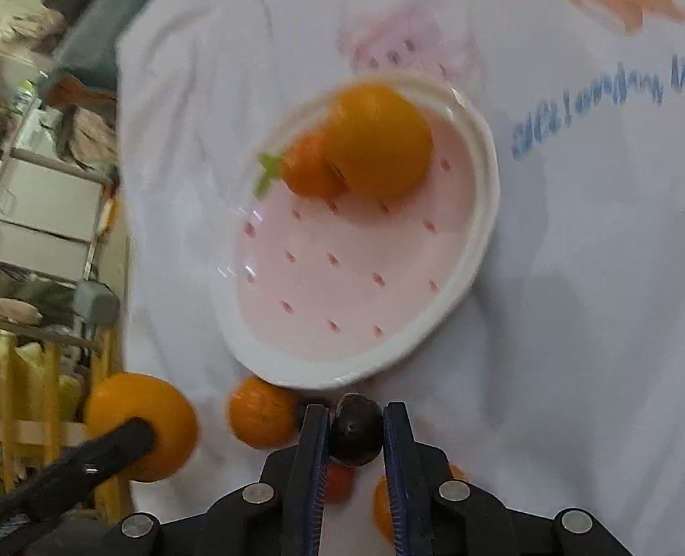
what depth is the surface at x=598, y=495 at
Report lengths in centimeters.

About 11.0 centimeters from the camera.

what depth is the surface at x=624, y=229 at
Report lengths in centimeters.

About 13.1 centimeters from the camera.

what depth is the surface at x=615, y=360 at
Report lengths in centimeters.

About 12.2 centimeters from the camera.

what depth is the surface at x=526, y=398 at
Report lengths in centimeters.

About 14.6 centimeters from the camera.

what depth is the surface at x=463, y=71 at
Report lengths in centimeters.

About 20.9 centimeters from the camera.

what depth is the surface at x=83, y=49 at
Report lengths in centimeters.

About 39.7 centimeters from the camera.

